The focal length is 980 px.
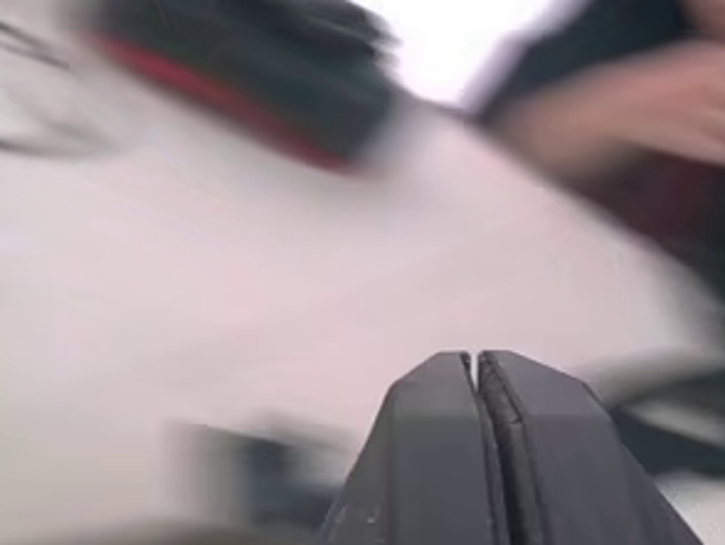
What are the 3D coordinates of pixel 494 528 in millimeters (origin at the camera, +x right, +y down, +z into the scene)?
(9, 18, 67)

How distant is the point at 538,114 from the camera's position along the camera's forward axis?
2.966ft

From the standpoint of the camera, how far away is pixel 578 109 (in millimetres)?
887

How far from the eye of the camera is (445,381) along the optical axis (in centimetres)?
8.7

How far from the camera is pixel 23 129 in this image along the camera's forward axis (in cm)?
47.5

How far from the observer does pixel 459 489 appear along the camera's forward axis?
0.230 ft

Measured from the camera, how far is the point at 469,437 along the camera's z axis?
76 mm

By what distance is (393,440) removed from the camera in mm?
76

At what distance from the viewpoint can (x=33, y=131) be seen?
0.478 metres

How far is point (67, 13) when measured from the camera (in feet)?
2.048
